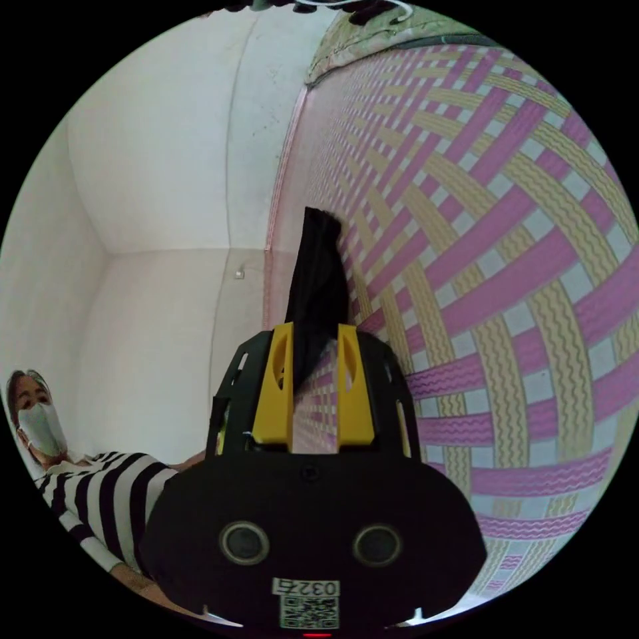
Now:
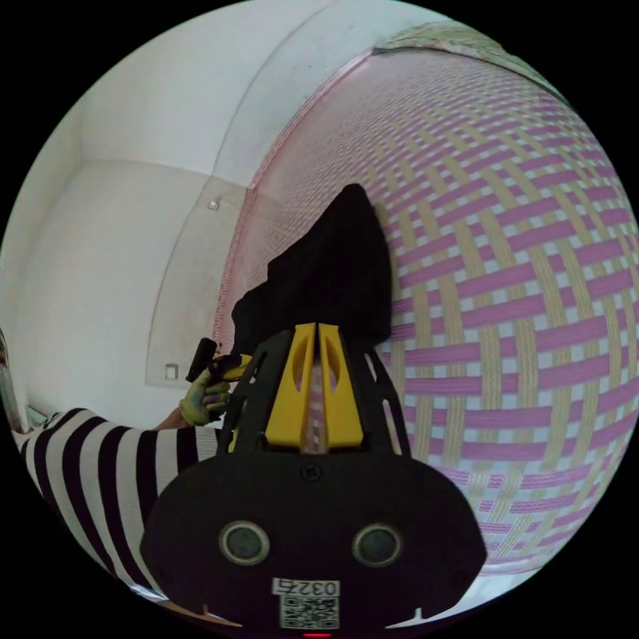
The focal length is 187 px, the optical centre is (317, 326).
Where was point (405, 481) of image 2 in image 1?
on the gripper
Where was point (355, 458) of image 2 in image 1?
on the gripper
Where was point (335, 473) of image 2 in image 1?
on the gripper
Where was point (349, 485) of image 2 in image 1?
on the gripper
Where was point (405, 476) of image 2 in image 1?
on the gripper
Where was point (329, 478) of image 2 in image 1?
on the gripper
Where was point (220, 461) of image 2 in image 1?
on the gripper
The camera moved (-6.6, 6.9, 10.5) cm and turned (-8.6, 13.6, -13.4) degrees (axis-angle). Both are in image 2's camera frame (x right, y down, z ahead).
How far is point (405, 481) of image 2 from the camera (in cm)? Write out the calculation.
Match in image 1: it moves with the camera, so can't triangulate
Depth by eye ≈ 4.0 cm
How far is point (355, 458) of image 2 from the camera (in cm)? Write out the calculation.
Match in image 1: it moves with the camera, so can't triangulate
Depth by eye ≈ 4.7 cm
